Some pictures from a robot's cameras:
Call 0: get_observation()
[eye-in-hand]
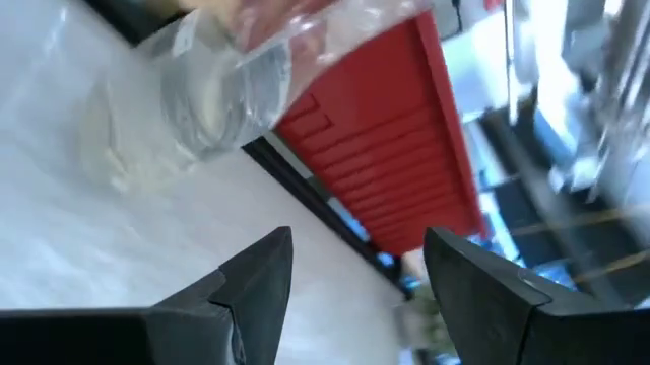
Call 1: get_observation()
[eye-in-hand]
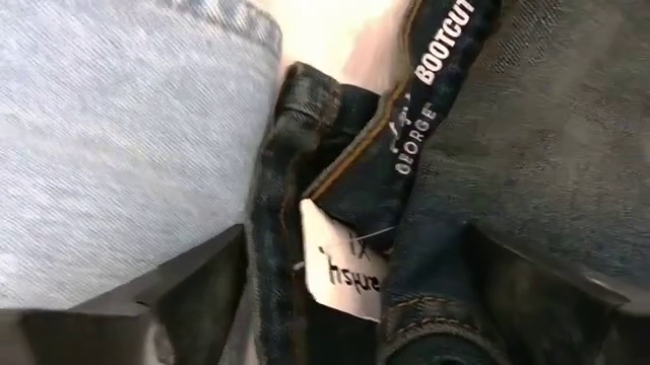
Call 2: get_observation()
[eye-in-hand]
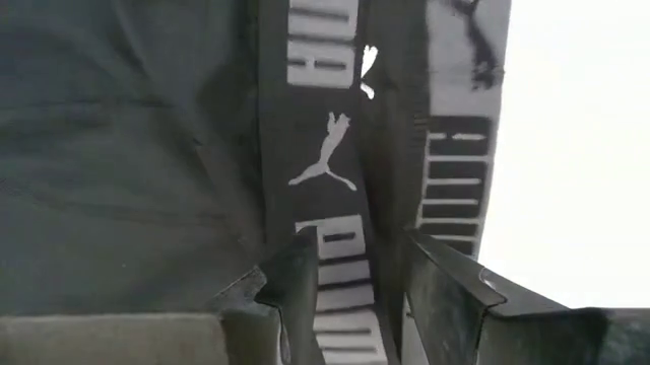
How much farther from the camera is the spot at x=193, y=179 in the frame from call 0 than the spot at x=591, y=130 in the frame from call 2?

14.8 cm.

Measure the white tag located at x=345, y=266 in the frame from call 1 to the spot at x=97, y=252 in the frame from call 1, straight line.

Approx. 7.9 cm.

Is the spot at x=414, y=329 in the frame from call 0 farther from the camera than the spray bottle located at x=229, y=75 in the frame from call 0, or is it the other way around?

The spot at x=414, y=329 in the frame from call 0.

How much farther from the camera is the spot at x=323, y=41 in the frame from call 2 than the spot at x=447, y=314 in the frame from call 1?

2.0 cm.

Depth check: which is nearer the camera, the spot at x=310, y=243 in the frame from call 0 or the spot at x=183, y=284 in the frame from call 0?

The spot at x=183, y=284 in the frame from call 0.

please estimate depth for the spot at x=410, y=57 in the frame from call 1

Approx. 12.0 cm.

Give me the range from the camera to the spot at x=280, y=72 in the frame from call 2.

Approx. 11.7 cm.

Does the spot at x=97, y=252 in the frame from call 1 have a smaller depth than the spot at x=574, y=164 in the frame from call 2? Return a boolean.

True

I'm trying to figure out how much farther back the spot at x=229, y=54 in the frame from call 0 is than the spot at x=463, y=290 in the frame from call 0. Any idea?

Approx. 8.4 cm.

